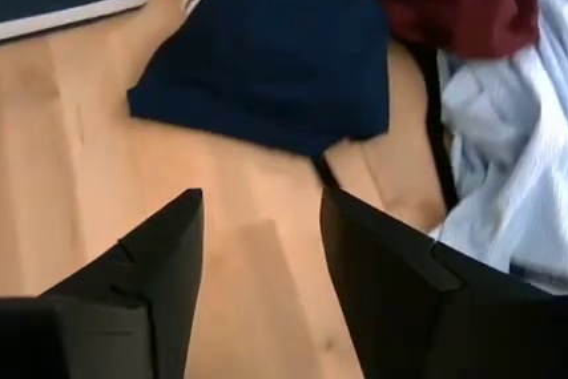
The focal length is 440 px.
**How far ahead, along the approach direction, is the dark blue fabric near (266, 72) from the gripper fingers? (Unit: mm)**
Estimated 228 millimeters.

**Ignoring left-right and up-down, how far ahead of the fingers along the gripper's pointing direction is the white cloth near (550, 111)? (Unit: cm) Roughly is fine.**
20 centimeters along the approach axis.

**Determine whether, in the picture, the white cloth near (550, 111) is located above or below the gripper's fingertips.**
In the picture, the white cloth near (550, 111) is above the gripper's fingertips.

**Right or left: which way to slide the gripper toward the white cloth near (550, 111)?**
Hmm, right.

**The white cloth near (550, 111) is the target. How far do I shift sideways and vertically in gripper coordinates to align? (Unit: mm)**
Move 216 millimeters to the right and 34 millimeters down.

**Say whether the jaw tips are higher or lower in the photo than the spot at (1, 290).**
In the photo, the jaw tips appear higher than the spot at (1, 290).

